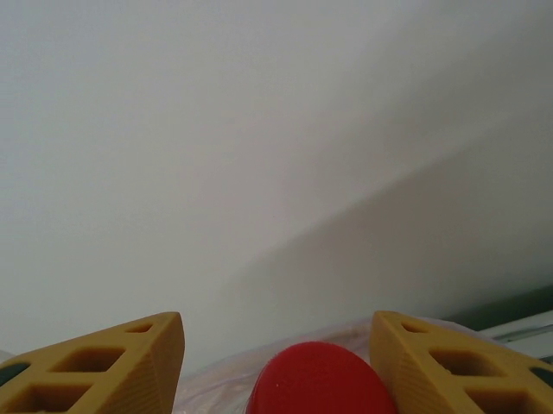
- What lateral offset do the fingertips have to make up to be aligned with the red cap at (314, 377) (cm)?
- right by 0.9 cm
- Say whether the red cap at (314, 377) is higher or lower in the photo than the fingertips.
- lower
